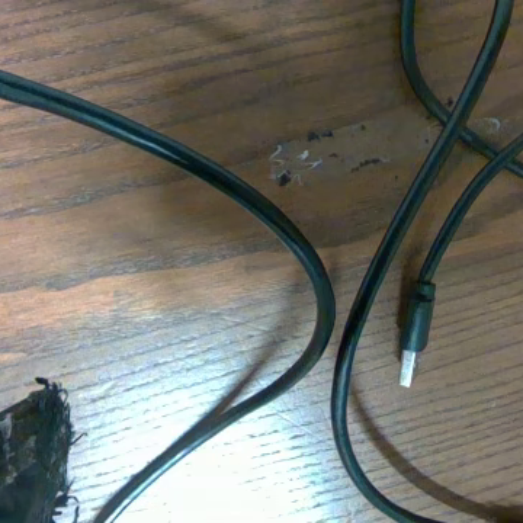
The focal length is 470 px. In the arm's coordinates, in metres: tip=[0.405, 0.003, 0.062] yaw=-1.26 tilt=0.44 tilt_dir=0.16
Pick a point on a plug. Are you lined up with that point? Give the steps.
Plug: pixel (411, 337)
Spot straight below the gripper: (281, 360)
Offset right in the picture ≈ 0.044 m
Offset up in the picture ≈ 0.009 m
Picture right, in the arm's axes = (cos(yaw), sin(yaw)) = (cos(-1.26), sin(-1.26)) = (0.306, -0.952)
Picture up, in the arm's axes = (-sin(yaw), cos(yaw)) = (0.952, 0.306)
Move = offset right × picture right + offset up × picture up = 0.044 × (0.306, -0.952) + 0.009 × (0.952, 0.306) = (0.022, -0.039) m
Target = tip + move = (0.405, 0.003) + (0.022, -0.039) = (0.427, -0.036) m
Length of the move = √(0.022² + (-0.039)²) = 0.045 m
Lined up (within 0.02 m)? 0.045 ≥ 0.02, so no
